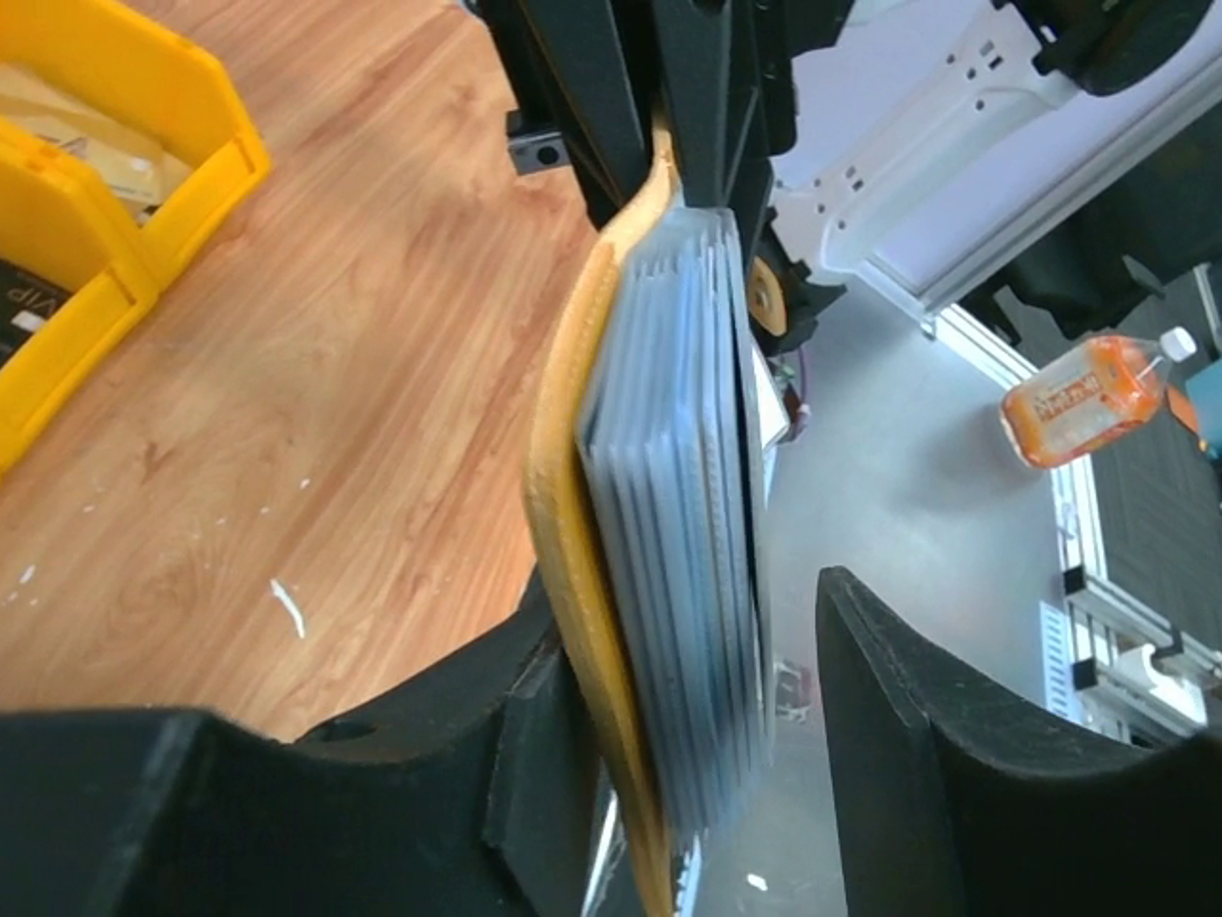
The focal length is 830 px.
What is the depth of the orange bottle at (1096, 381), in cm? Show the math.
True size ≈ 10.4 cm
Edge pixels: (1077, 345), (1124, 432)
Apparent size = √((1124 - 1077)² + (432 - 345)²) = 99 px
Depth = focal length · true size / apparent size = 830 · 10.4 / 99 = 87.2 cm
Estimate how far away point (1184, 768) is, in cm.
3.7
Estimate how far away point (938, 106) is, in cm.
48.5
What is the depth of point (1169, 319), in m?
4.250
